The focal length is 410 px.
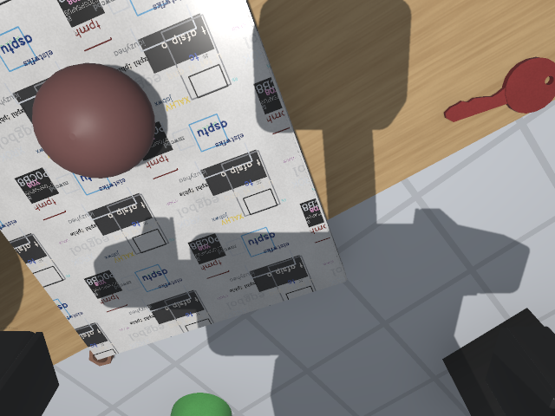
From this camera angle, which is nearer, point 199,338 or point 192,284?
point 192,284

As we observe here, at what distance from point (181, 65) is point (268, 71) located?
1.41 inches

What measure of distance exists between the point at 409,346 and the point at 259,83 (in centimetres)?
18.6

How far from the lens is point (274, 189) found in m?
0.192

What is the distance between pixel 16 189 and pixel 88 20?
0.280 ft

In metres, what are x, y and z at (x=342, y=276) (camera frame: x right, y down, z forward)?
(0.034, 0.036, 0.213)

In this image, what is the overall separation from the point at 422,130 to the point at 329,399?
187mm

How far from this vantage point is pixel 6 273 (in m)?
0.228

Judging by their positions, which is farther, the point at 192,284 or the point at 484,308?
the point at 484,308

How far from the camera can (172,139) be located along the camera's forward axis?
0.181 m

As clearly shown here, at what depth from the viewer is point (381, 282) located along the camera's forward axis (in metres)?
0.236

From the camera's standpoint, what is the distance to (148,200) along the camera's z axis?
193 mm

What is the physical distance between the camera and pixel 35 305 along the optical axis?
237mm

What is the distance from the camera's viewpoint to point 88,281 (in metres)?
0.212

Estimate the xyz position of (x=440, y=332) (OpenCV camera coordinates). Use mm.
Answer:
(101, 77, 252)

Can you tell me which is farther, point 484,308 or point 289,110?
point 484,308

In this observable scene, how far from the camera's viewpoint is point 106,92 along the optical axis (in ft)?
0.456
